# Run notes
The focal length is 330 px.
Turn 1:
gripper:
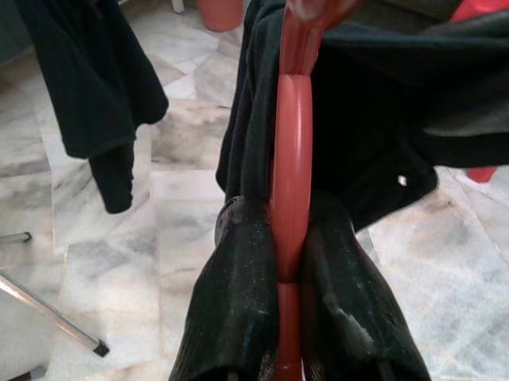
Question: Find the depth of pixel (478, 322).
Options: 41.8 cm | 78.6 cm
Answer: 78.6 cm

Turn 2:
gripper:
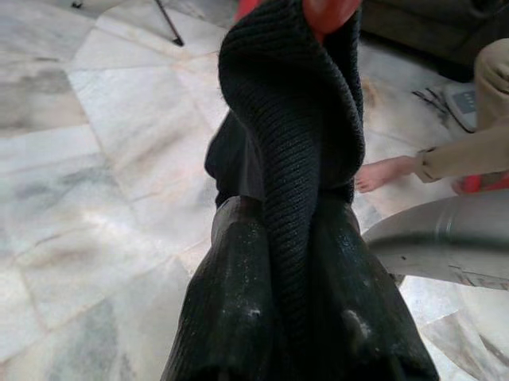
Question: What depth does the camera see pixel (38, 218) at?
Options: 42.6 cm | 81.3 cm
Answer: 81.3 cm

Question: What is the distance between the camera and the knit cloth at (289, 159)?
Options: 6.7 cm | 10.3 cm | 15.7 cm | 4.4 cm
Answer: 6.7 cm

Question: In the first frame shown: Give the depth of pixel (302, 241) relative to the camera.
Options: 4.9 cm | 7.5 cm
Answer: 7.5 cm

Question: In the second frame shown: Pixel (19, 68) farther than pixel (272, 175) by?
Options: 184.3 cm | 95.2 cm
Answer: 95.2 cm

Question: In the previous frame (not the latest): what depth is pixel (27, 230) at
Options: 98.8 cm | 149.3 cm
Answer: 98.8 cm

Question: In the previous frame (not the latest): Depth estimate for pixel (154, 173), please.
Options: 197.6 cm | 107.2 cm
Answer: 107.2 cm

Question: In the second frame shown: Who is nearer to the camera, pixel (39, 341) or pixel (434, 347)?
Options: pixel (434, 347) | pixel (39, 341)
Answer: pixel (39, 341)

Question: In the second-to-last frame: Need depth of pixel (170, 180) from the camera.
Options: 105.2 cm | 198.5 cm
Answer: 105.2 cm

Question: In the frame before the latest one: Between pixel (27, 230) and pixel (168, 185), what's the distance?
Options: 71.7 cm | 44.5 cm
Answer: 44.5 cm

